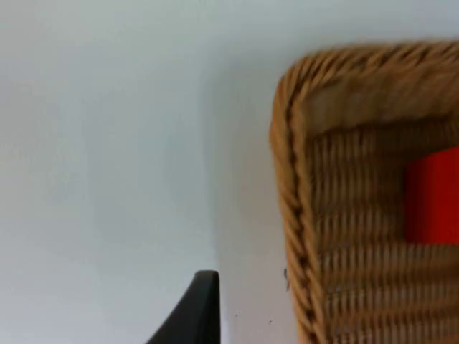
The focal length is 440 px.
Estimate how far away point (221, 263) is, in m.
0.263
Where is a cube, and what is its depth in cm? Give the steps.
Location: (434, 193)
Edges: (431, 154), (431, 243)
Span in the image = 243 − 154 = 89 px
Physical span ≈ 4.9 cm
Distance from the camera = focal length × physical span ÷ span in the image = 440 × 4.9 ÷ 89 = 24.2 cm
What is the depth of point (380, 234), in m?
0.269
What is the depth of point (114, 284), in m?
0.250
